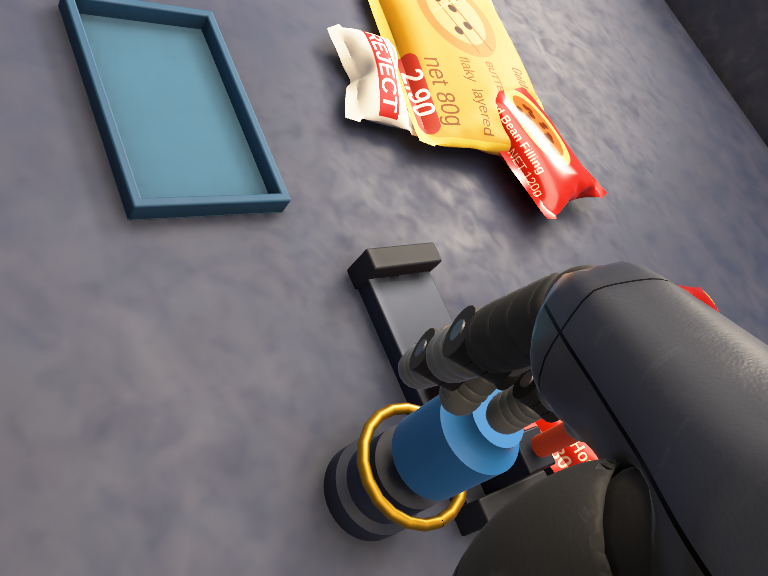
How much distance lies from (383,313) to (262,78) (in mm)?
262

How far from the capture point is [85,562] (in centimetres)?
37.7

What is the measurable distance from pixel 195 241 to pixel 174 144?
90 mm

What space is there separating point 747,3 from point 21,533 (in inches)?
56.22

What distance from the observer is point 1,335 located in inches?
16.25

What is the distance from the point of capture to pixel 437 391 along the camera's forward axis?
0.545m

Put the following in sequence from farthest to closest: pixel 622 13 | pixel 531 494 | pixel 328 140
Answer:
1. pixel 622 13
2. pixel 328 140
3. pixel 531 494

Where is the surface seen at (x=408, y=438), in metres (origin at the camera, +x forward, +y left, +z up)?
(0.406, -0.014, -0.088)

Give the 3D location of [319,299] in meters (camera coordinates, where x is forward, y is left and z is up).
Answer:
(0.553, 0.051, -0.009)

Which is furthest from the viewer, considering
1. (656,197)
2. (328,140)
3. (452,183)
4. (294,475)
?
(656,197)

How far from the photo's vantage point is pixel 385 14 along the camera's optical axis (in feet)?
2.588

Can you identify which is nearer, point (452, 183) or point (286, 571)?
point (286, 571)

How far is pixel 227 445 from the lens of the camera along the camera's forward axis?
45.2cm

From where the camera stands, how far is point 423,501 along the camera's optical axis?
1.428ft

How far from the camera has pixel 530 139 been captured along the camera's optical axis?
0.752 metres

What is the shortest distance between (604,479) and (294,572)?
0.380 meters

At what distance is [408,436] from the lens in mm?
407

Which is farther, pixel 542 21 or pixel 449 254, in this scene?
pixel 542 21

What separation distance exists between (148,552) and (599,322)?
1.173 ft

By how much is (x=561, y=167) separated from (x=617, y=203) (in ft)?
0.553

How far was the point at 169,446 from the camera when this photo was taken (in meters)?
0.432

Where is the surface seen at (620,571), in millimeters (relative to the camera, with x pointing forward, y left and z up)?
(89, -30, -36)

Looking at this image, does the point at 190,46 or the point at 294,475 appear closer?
the point at 294,475
